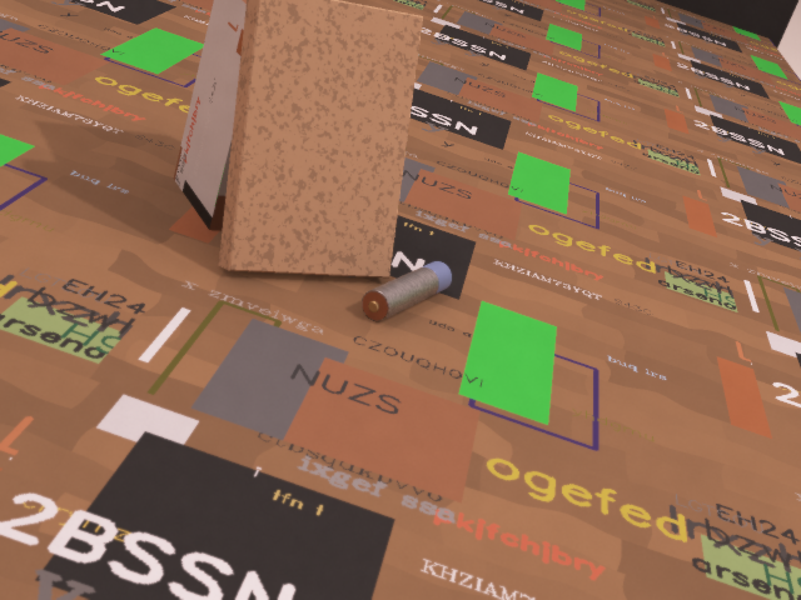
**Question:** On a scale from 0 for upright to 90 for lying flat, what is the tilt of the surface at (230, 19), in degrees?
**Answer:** 0 deg

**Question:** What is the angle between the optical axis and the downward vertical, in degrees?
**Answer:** 65 deg

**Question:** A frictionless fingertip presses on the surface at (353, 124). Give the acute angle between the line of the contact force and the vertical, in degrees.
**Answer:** 71 deg

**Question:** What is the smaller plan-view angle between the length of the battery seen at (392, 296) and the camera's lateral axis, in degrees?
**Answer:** 59 deg

